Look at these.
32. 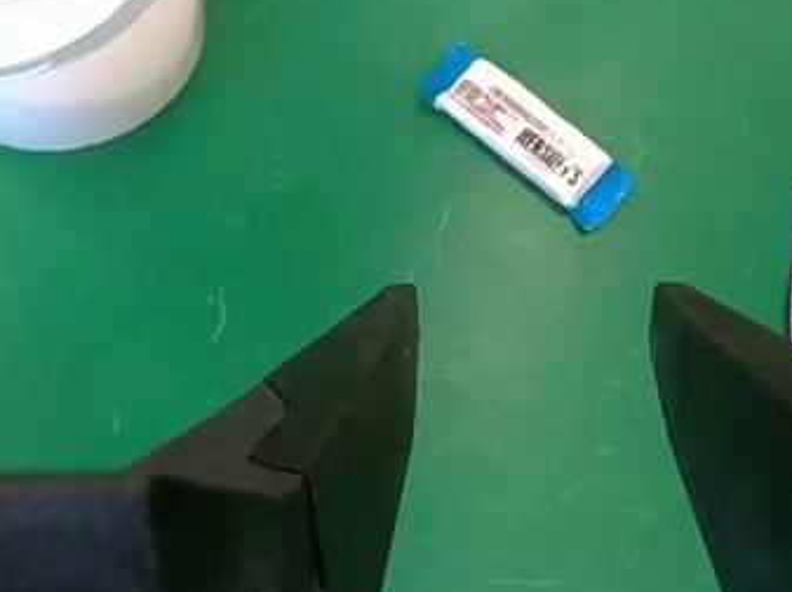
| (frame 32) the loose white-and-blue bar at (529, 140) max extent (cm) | 9.5 |
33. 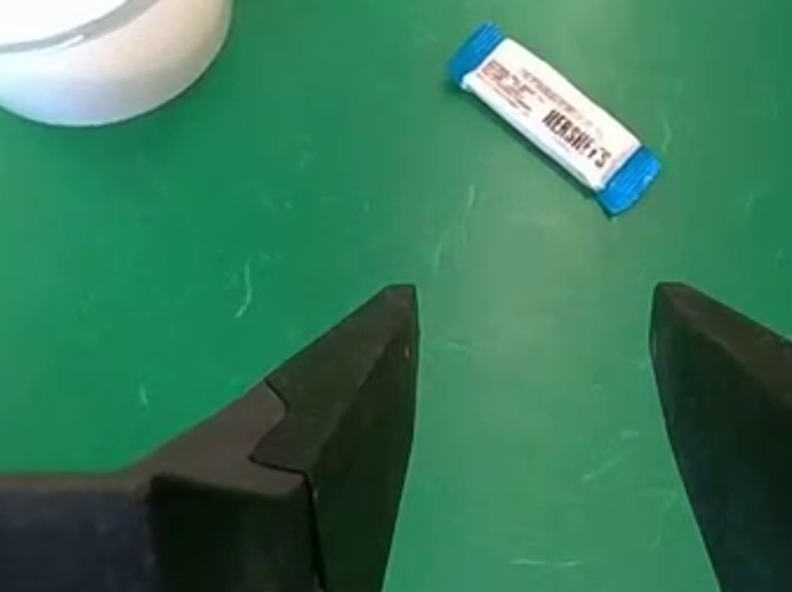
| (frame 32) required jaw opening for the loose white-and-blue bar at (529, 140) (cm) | 2.9 |
